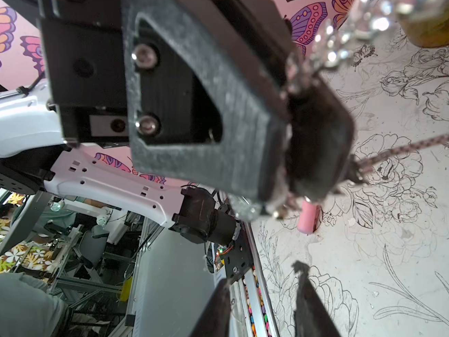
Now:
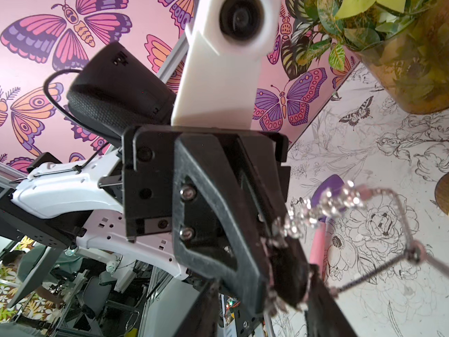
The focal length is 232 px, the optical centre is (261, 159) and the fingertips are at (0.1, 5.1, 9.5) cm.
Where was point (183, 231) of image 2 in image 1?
[142, 122]
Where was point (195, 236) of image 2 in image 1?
[161, 131]
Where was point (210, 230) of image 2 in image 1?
[183, 124]
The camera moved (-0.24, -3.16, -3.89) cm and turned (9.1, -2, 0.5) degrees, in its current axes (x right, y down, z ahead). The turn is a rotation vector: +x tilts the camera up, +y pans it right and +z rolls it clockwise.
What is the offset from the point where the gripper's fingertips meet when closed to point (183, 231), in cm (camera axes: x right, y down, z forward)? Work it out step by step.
Match in image 1: (142, 122)
Lens distortion: small, but non-square pixels can throw off triangulation
Estimated depth ≈ 11.9 cm
Right of the camera ≈ -4.0 cm
Down from the camera ≈ 3.5 cm
From the fingertips = (right, down, depth) - fingertips = (-4.0, 3.5, 11.9) - (0.1, 5.1, 9.5) = (-4.1, -1.6, 2.4) cm
Between the fingers? no
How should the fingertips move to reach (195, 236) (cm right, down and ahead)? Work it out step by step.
Match in image 1: (161, 131)
Lens distortion: small, but non-square pixels can throw off triangulation
Estimated depth ≈ 12.2 cm
Right of the camera ≈ -3.5 cm
Down from the camera ≈ 3.8 cm
From the fingertips = (right, down, depth) - fingertips = (-3.5, 3.8, 12.2) - (0.1, 5.1, 9.5) = (-3.6, -1.3, 2.7) cm
Between the fingers? no
